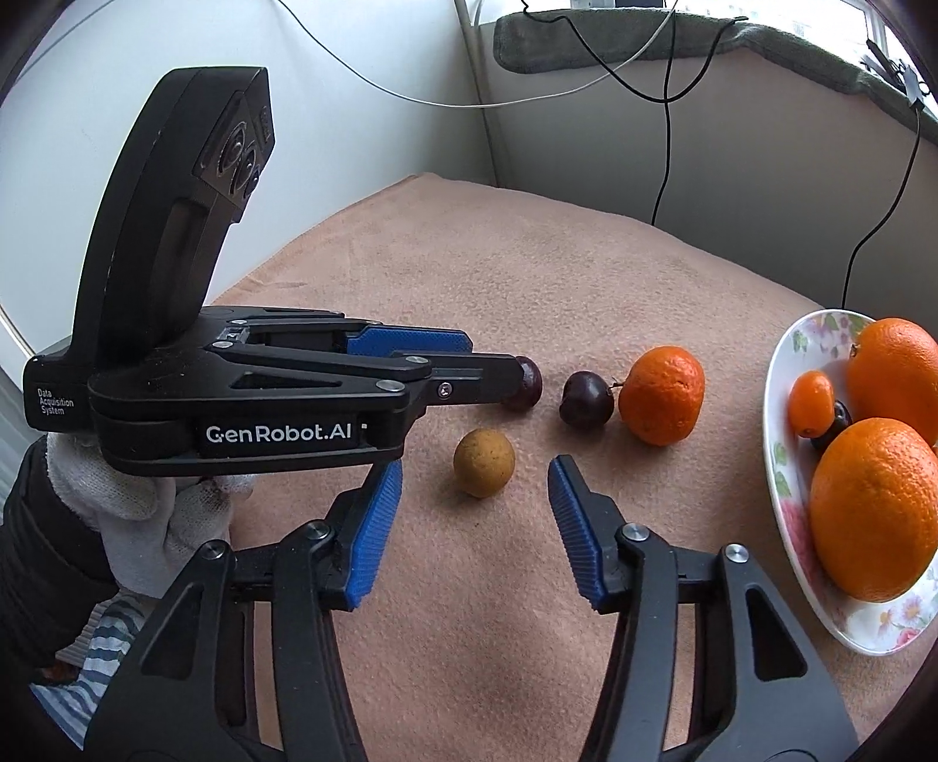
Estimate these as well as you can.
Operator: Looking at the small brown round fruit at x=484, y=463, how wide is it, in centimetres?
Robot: 2.5 centimetres
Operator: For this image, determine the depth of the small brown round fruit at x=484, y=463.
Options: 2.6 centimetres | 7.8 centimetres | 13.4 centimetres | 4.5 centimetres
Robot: 13.4 centimetres
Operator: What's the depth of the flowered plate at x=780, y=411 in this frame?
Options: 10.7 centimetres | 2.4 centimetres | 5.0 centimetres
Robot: 10.7 centimetres
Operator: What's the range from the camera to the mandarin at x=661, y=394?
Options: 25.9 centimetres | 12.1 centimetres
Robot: 12.1 centimetres
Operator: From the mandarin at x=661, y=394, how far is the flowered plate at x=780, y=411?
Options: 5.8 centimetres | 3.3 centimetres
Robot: 5.8 centimetres
